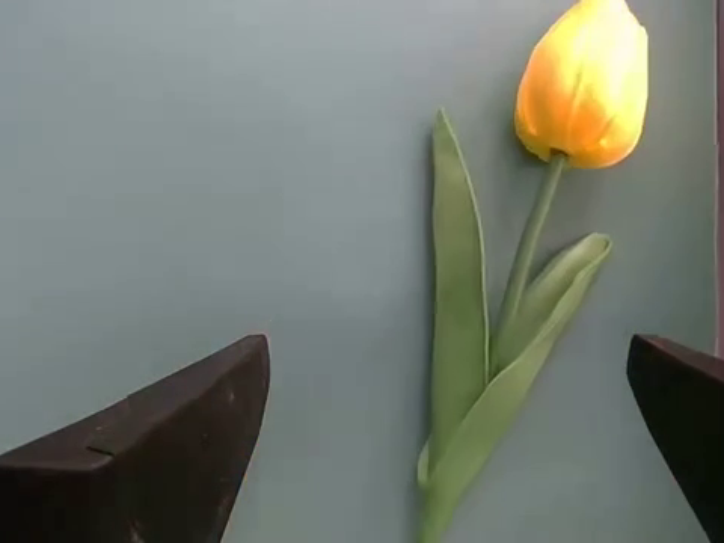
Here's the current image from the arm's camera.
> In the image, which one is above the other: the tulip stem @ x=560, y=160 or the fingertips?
The tulip stem @ x=560, y=160 appears above the fingertips in the image.
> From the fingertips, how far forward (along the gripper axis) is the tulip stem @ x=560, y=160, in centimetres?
6.1 centimetres more.
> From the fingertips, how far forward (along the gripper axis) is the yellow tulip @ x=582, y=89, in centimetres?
5.3 centimetres more.
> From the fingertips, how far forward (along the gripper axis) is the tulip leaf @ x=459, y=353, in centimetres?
3.2 centimetres more.
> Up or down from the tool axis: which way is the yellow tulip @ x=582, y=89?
Shift up.
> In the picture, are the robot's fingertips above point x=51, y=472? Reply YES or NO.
YES.
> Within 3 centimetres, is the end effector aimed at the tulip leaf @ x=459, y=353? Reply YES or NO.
YES
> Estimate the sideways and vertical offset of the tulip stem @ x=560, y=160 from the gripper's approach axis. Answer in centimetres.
Move 3.6 centimetres right and 3.4 centimetres up.
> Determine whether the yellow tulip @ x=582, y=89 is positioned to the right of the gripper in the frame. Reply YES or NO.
YES
